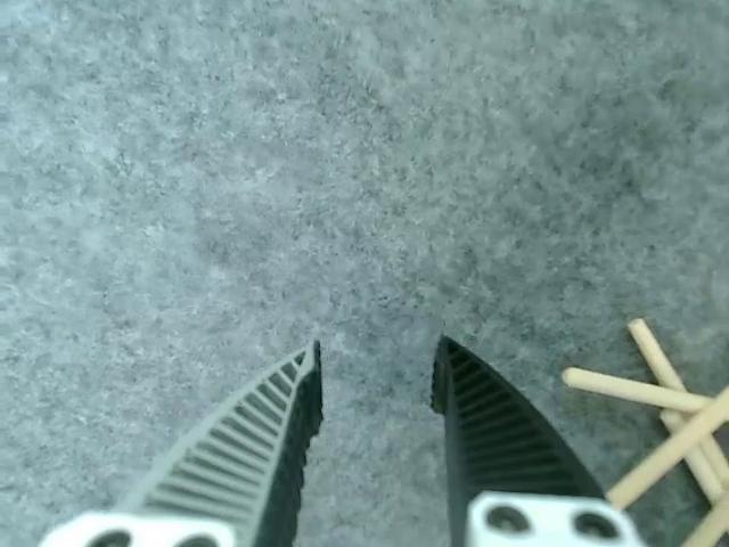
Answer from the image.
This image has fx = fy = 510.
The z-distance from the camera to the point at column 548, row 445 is 91 millimetres.
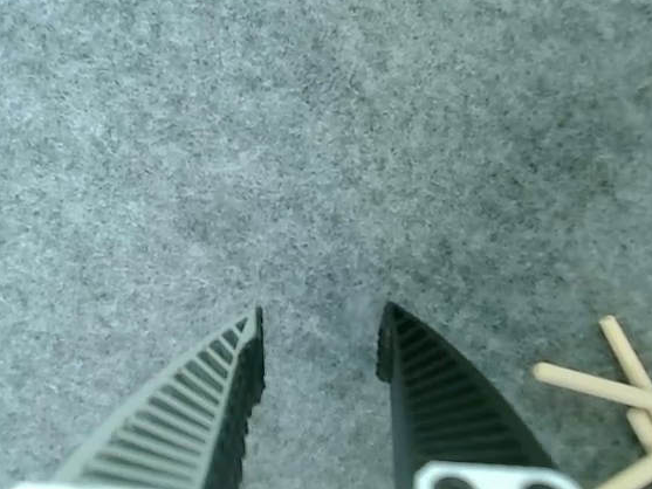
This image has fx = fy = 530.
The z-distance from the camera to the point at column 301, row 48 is 155 millimetres.
